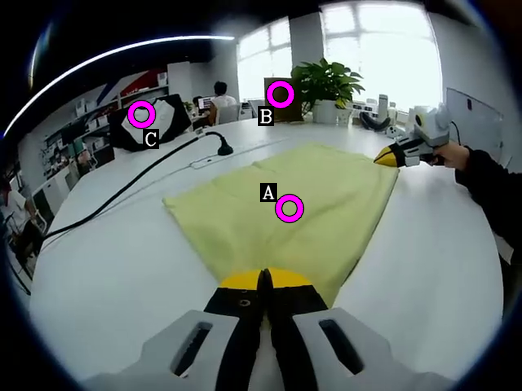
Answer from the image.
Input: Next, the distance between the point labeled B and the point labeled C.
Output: ~0.770 meters
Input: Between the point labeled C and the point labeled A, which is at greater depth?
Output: the point labeled C
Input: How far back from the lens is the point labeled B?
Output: ~0.792 meters
